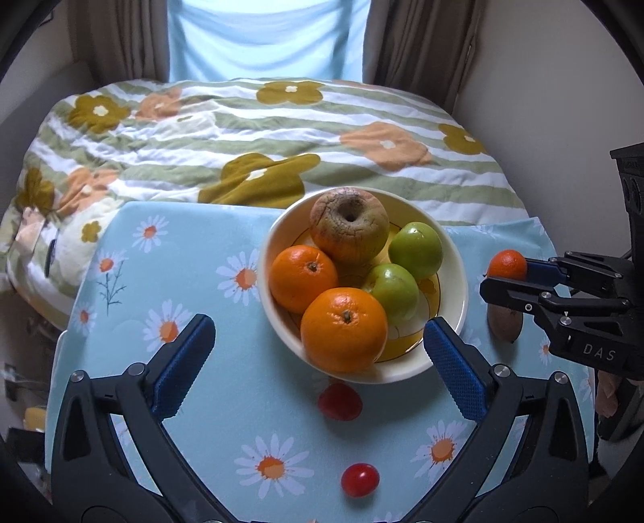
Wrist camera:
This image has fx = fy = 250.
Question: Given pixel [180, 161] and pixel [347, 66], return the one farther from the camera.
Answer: Pixel [347, 66] lies farther out.

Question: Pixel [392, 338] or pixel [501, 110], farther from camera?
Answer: Pixel [501, 110] is the more distant one.

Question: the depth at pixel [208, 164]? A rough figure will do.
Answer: Looks like 0.60 m.

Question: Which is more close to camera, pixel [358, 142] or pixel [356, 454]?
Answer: Pixel [356, 454] is in front.

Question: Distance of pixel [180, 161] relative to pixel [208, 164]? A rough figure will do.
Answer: Looks like 0.10 m.

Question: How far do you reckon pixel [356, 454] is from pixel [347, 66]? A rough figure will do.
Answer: That's roughly 1.58 m.

